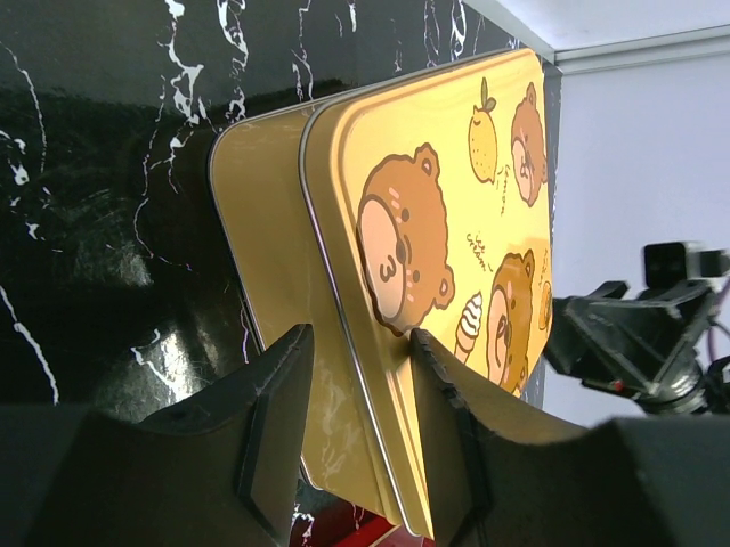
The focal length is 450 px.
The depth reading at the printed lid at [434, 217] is 0.16 m.
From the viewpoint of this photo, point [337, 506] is 0.24 m away.
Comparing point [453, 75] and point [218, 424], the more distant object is point [453, 75].
